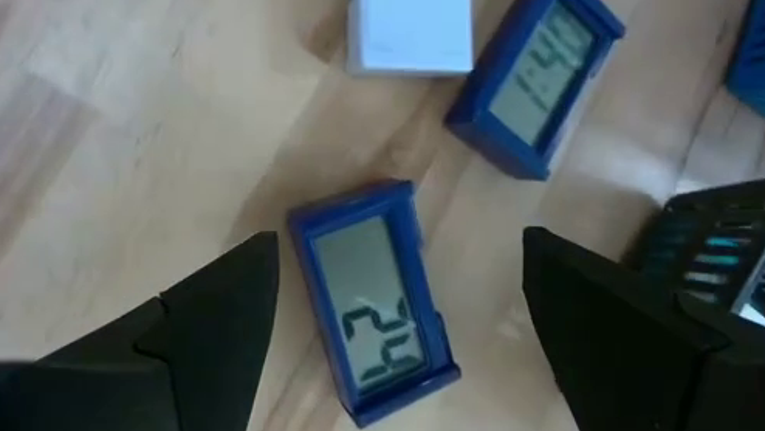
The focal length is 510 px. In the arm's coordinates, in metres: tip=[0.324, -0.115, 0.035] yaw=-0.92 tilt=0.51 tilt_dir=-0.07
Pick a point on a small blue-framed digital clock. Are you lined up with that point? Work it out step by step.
Small blue-framed digital clock: pixel (355, 230)
Going straight down, the gripper lands at: (361, 242)
Offset right in the picture ≈ -0.002 m
Offset up in the picture ≈ 0.004 m
Picture right, in the arm's axes = (cos(yaw), sin(yaw)) = (cos(-0.92), sin(-0.92)) = (0.606, -0.796)
Picture up, in the arm's axes = (-sin(yaw), cos(yaw)) = (0.796, 0.606)
Move = offset right × picture right + offset up × picture up = -0.002 × (0.606, -0.796) + 0.004 × (0.796, 0.606) = (0.002, 0.004) m
Target = tip + move = (0.324, -0.115) + (0.002, 0.004) = (0.326, -0.111) m
Distance to move = √(0.002² + 0.004²) = 0.004 m
Lined up (within 0.02 m)? 0.004 < 0.02, so yes
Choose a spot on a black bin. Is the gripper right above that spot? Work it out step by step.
Black bin: pixel (750, 244)
Going straight down, the gripper lands at: (361, 242)
Offset right in the picture ≈ 0.108 m
Offset up in the picture ≈ 0.000 m
Picture right, in the arm's axes = (cos(yaw), sin(yaw)) = (cos(-0.92), sin(-0.92)) = (0.606, -0.796)
Picture up, in the arm's axes = (-sin(yaw), cos(yaw)) = (0.796, 0.606)
Move = offset right × picture right + offset up × picture up = 0.108 × (0.606, -0.796) + 0.000 × (0.796, 0.606) = (0.065, -0.086) m
Target = tip + move = (0.324, -0.115) + (0.065, -0.086) = (0.389, -0.201) m
Distance to move = √(0.065² + (-0.086)²) = 0.108 m
Lined up (within 0.02 m)? 0.108 ≥ 0.02, so no
